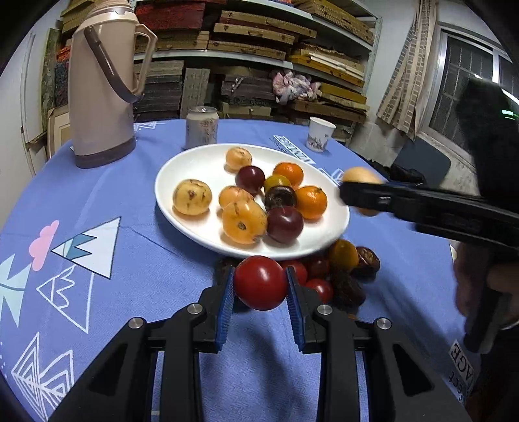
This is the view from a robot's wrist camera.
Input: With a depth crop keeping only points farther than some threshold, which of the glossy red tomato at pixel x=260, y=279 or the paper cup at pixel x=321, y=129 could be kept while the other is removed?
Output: The paper cup
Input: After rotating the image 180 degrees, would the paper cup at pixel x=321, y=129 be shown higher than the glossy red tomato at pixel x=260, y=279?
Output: No
